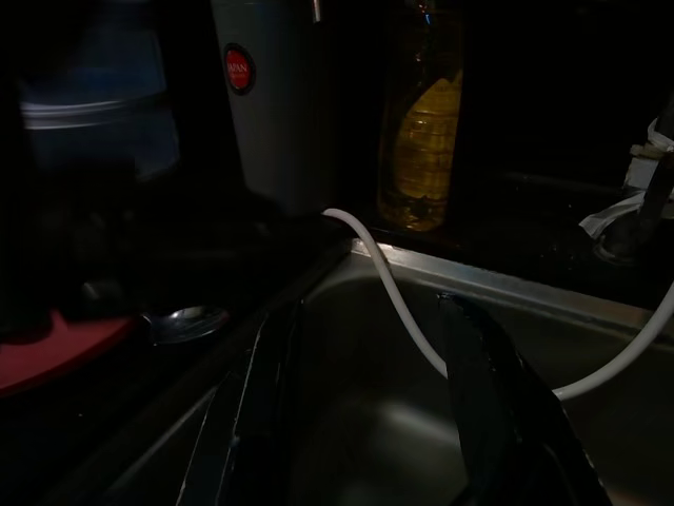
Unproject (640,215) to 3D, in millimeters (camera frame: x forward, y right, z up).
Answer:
(333, 240, 25)

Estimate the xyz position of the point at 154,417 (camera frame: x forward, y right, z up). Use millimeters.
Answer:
(276, -120, -111)

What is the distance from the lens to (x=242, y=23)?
1.279ft

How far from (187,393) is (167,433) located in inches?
1.11

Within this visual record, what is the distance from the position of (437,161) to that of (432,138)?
2.4 centimetres

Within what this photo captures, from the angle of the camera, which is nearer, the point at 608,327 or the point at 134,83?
the point at 608,327

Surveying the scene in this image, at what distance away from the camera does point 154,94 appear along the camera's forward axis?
55.0 centimetres

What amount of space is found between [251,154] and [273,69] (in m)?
0.096

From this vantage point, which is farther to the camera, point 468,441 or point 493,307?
point 493,307

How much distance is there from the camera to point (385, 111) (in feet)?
1.467

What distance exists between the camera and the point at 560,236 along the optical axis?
0.436m

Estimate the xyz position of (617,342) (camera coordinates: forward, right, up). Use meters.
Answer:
(0.363, 0.242, -0.081)

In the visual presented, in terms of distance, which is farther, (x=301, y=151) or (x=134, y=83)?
(x=134, y=83)

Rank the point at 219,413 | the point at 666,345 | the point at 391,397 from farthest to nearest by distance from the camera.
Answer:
the point at 391,397 → the point at 666,345 → the point at 219,413

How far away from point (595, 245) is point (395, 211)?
7.95 inches

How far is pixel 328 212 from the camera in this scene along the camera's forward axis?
1.585ft

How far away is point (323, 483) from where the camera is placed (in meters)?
0.439

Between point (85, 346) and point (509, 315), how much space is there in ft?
1.157

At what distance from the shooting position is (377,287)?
1.446 feet

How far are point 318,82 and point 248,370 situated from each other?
1.269 feet

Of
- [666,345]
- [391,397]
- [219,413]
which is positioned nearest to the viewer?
[219,413]

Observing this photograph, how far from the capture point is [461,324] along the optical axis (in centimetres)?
9.6

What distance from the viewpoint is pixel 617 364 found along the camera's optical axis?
353 millimetres
